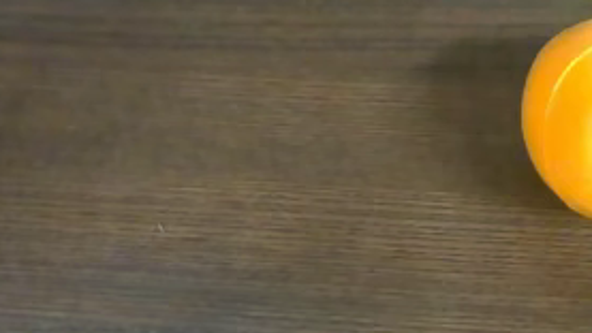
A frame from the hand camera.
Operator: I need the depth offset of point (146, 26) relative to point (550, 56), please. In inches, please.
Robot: 3.9
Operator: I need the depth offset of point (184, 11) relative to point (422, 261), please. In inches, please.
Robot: 2.9
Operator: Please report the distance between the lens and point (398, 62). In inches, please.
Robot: 10.0
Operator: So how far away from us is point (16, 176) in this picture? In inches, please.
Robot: 9.9
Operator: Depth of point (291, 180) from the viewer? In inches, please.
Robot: 9.1
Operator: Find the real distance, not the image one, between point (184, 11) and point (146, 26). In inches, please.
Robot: 0.6
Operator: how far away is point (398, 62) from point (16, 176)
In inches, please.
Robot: 5.3
